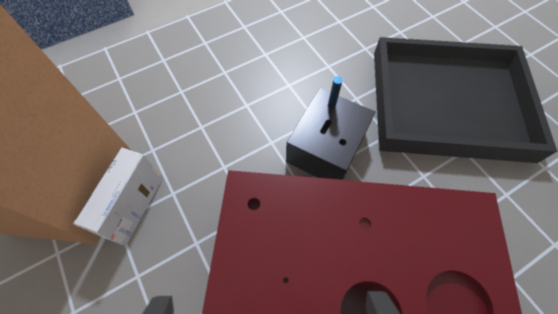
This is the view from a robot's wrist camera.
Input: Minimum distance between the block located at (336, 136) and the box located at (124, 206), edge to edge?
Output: ~125 millimetres
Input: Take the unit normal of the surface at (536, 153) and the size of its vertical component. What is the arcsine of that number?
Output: ~2 deg
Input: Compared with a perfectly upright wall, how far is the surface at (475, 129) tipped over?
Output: ~90 deg
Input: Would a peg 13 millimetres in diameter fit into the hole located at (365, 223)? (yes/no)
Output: No
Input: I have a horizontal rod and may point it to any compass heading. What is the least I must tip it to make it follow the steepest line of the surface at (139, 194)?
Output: ~90 deg
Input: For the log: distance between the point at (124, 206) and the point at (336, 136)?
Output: ~195 millimetres
